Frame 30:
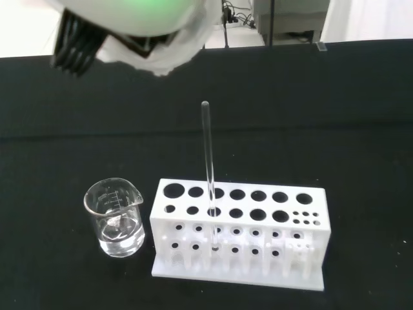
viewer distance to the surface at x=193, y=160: 27.9 in
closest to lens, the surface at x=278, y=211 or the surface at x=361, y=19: the surface at x=278, y=211
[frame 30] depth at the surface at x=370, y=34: 57.1 in
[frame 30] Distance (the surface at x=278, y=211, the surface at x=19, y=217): 15.8 in
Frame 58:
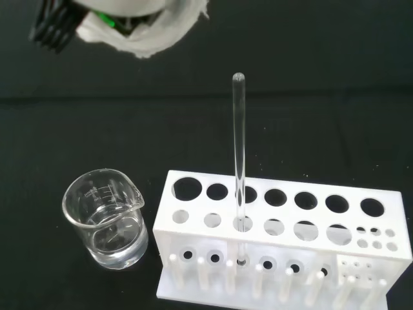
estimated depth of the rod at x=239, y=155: 11.9 in
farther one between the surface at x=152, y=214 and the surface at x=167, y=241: the surface at x=152, y=214
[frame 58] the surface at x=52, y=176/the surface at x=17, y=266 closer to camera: the surface at x=17, y=266
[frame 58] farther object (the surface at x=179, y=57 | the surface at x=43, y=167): the surface at x=179, y=57
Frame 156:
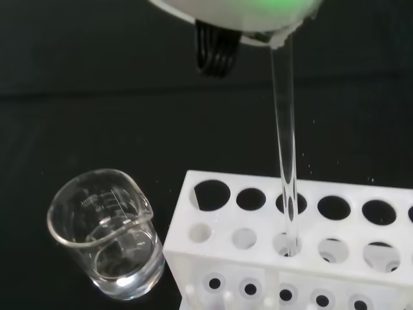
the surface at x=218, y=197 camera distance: 15.6 in
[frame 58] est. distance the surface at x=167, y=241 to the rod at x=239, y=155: 5.1 in
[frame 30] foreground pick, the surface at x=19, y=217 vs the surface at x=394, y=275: the surface at x=394, y=275
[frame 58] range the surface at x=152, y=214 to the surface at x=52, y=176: 5.9 in
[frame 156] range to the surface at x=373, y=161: 15.7 in
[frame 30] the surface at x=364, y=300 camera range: 20.1 in
